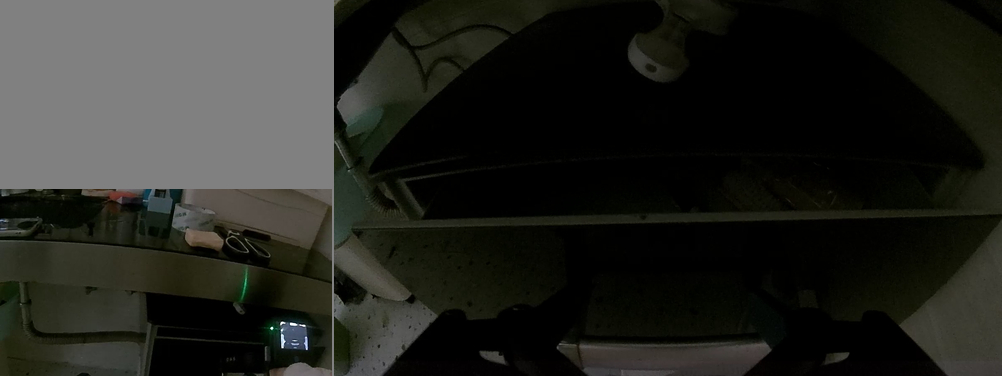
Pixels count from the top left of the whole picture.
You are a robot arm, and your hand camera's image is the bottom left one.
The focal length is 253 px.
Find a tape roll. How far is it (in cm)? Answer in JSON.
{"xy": [194, 217], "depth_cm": 43.4}
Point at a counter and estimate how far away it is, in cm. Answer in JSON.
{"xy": [99, 260], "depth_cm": 34.9}
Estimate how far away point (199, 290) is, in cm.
39.2
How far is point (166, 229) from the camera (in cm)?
44.8
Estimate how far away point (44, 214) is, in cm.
45.0
